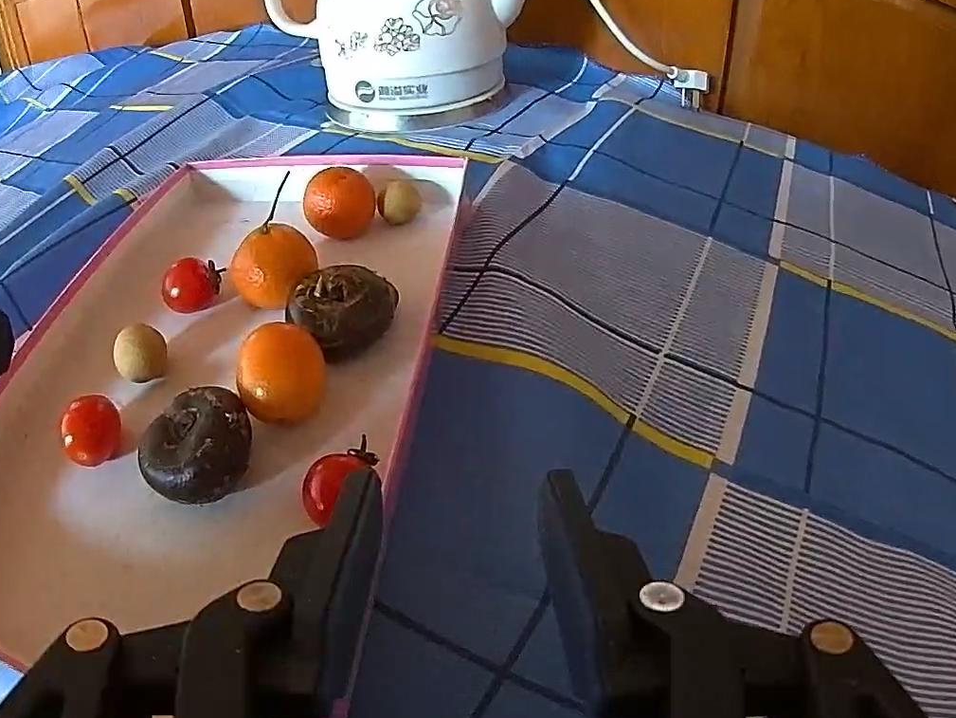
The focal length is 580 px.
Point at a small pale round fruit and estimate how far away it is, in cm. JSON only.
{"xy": [136, 346], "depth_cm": 22.2}
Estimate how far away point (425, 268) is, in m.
0.287
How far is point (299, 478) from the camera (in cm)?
20.0
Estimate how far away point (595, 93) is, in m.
0.470
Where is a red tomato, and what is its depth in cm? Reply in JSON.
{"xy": [89, 423], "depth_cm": 19.2}
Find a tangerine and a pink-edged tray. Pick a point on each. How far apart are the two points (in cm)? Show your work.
Tangerine: at (279, 377), depth ~ 20.2 cm
Pink-edged tray: at (31, 543), depth ~ 17.2 cm
Difference in the image plane ~ 12.3 cm
Depth difference = 20.2 - 17.2 = 3.0 cm
Distance = sqrt(difference in the image plane**2 + depth difference**2) = sqrt(12.3**2 + 3.0**2) = 12.7 cm
